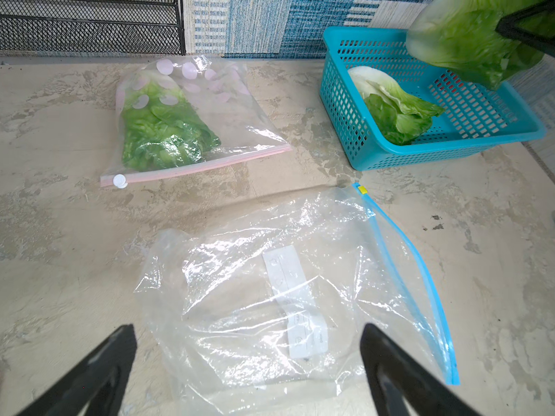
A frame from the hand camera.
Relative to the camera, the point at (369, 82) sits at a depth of 0.424 m.
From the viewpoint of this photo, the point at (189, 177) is 0.353 m away.
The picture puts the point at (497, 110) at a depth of 0.499 m.
